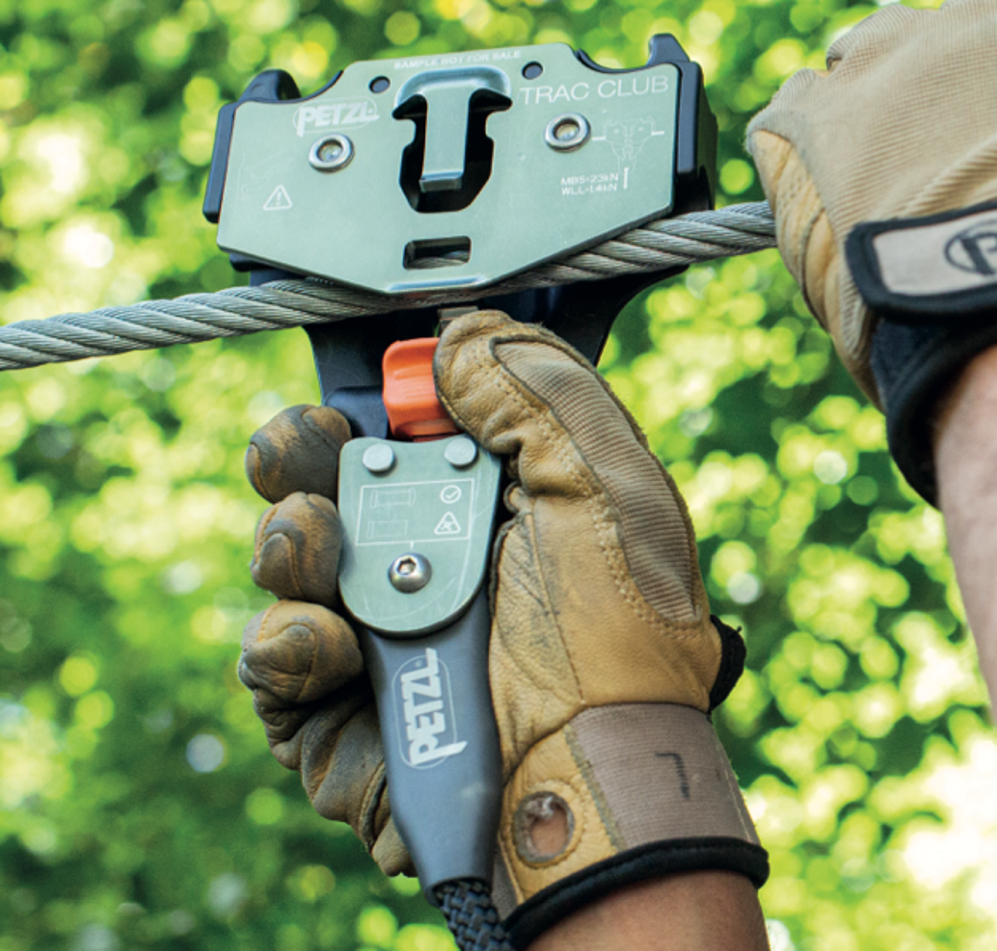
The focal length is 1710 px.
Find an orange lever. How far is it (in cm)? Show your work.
Position in the image: (414, 392)
Edge pixels: (403, 341), (422, 440)
Size in pixels = sqrt((422 - 403)^2 + (440 - 341)^2) = 101 px
Real size ≈ 3.1 cm
Distance from the camera = focal length * real size / size in pixels = 1710 * 3.1 / 101 = 52.5 cm
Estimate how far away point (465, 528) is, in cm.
50.8
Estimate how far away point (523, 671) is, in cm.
48.8
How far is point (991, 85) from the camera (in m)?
0.437
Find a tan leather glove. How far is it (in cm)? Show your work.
Position in the image: (551, 637)
Edge pixels: (441, 341), (647, 876)
Size in pixels = sqrt((647 - 441)^2 + (876 - 341)^2) = 573 px
Real size ≈ 16.5 cm
Distance from the camera = focal length * real size / size in pixels = 1710 * 16.5 / 573 = 49.2 cm
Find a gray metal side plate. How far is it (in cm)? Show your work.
Position in the image: (505, 206)
Edge pixels: (222, 206), (674, 139)
Size in pixels = sqrt((674 - 222)^2 + (206 - 139)^2) = 457 px
Real size ≈ 15.0 cm
Distance from the camera = focal length * real size / size in pixels = 1710 * 15.0 / 457 = 56.1 cm
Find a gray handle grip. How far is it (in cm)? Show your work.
Position in the image: (440, 746)
Edge pixels: (430, 634), (433, 902)
Size in pixels = sqrt((433 - 430)^2 + (902 - 634)^2) = 268 px
Real size ≈ 7.5 cm
Distance from the camera = focal length * real size / size in pixels = 1710 * 7.5 / 268 = 47.9 cm
